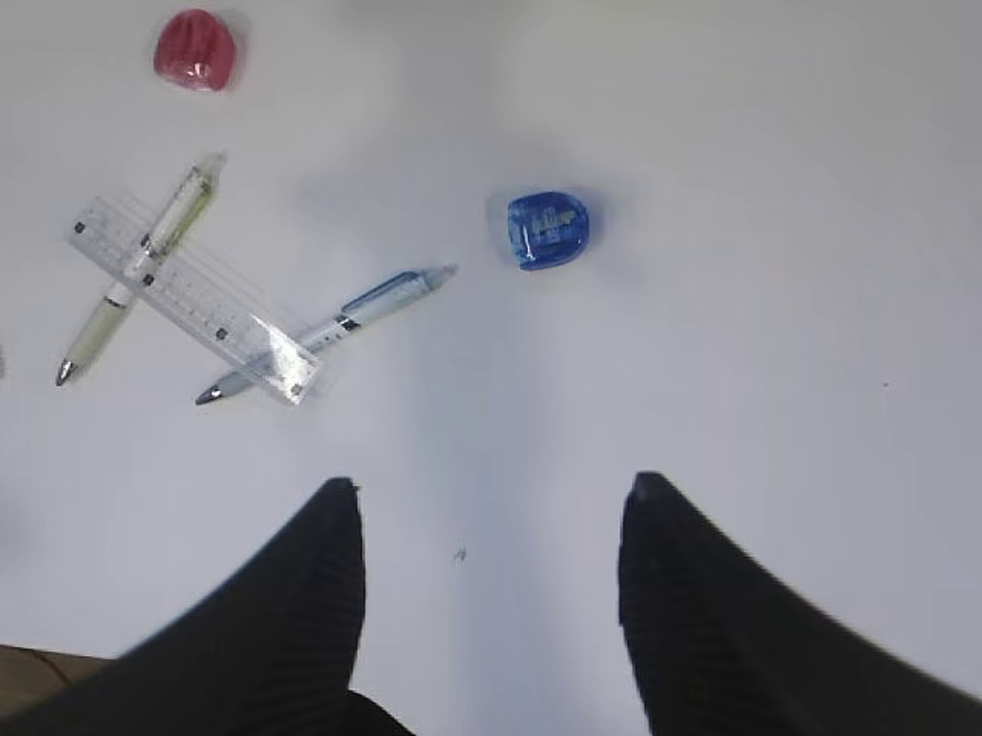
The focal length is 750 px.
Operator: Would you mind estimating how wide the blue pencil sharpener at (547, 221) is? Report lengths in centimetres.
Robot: Something like 4.0 cm.
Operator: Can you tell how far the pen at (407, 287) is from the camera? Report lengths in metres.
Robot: Roughly 0.386 m.
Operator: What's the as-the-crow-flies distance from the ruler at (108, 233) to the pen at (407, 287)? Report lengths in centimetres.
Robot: Estimated: 17.2 cm.
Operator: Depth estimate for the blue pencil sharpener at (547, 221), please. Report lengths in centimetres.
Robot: It's about 37.1 cm away.
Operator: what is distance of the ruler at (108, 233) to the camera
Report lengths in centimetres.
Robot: It's 41.6 cm away.
